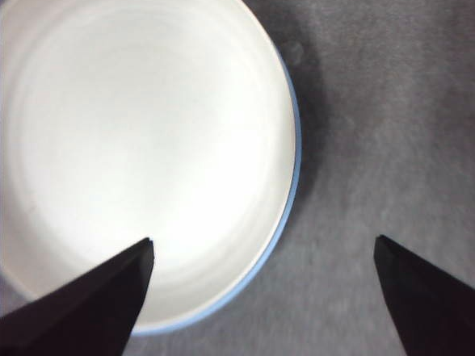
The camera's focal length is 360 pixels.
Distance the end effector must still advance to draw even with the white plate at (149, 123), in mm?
Roughly 119 millimeters.
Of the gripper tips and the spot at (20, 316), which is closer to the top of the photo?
The gripper tips.
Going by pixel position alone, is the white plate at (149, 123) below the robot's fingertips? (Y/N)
N.
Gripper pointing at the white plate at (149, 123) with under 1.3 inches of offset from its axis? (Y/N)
N.
